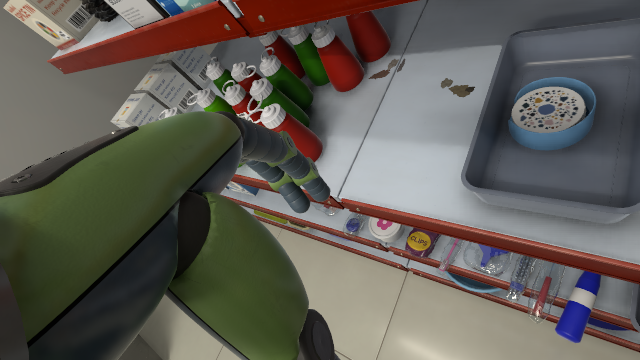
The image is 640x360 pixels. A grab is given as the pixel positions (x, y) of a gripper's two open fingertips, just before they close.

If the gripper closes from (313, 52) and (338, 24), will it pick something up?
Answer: Yes

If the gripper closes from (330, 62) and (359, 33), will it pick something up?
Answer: No

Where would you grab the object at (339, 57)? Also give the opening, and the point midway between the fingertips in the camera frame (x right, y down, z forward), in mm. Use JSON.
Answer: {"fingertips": [[313, 53], [340, 26]], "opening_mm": 81, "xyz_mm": [15, -294, 688]}

